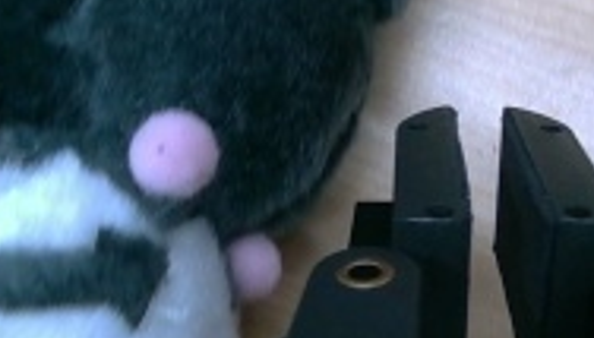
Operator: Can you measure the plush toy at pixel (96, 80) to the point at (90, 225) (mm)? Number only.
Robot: 18
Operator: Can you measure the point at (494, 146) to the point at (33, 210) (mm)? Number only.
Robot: 78
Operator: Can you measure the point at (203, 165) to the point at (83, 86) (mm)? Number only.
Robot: 18
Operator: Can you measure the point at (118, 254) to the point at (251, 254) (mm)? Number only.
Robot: 24
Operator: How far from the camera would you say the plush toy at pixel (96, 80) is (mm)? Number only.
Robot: 89
